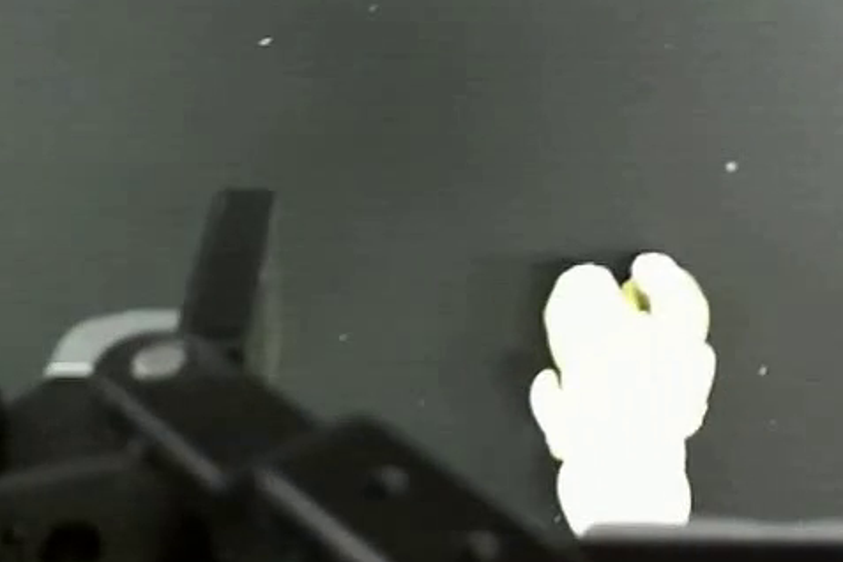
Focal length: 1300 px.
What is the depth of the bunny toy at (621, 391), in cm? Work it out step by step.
Real span ≈ 5.0 cm
Opposite edges: (528, 402), (715, 382)
Span in the image = √((715 - 528)² + (402 - 382)²) = 188 px
Depth = focal length × real span / span in the image = 1300 × 5.0 / 188 = 34.6 cm
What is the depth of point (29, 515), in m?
0.111
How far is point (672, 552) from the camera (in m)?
0.095
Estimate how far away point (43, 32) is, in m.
0.331
